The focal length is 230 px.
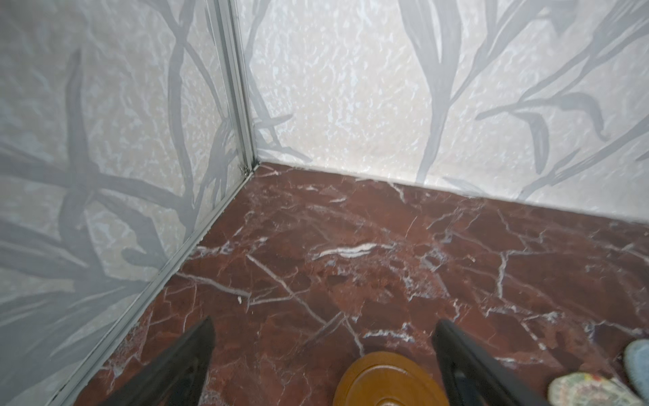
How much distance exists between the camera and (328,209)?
399mm

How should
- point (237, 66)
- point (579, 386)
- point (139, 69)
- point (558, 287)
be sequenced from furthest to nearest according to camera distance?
point (237, 66) > point (558, 287) > point (139, 69) > point (579, 386)

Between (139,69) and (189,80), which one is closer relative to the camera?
(139,69)

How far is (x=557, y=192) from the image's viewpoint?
1.483 ft

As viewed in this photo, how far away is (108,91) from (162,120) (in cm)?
7.1

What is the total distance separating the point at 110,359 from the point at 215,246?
14.6 centimetres

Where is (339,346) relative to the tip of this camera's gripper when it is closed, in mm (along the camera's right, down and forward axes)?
(18, 92, 147)

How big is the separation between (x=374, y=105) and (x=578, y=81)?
310mm

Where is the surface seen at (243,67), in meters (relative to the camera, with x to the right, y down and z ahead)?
(-0.151, -0.238, 0.431)

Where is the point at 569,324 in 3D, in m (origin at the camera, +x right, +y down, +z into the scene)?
(0.291, 0.135, 0.269)

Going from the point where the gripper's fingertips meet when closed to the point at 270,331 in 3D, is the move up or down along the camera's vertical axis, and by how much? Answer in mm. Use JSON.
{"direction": "down", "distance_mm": 81}

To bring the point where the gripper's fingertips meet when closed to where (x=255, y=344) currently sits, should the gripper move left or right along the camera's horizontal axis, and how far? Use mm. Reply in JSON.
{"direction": "left", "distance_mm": 71}

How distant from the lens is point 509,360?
0.238m

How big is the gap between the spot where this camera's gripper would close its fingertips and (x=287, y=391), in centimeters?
16.7

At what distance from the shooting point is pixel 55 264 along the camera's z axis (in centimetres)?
22.9

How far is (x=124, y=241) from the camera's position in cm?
29.3

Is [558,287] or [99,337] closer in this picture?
[99,337]

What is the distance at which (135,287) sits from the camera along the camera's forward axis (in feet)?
1.032

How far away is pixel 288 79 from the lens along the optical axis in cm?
43.7

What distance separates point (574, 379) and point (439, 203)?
0.259 m

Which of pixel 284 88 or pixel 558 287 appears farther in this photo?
pixel 284 88

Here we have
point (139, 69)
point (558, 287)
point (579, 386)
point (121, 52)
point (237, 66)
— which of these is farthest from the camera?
point (237, 66)

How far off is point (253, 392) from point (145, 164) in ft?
0.954

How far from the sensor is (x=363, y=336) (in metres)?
0.250

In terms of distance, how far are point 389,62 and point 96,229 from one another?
1.536 ft

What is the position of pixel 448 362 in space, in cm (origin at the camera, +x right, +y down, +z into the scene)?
(4.6, 5.5, 8.4)

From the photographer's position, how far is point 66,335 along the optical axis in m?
0.243
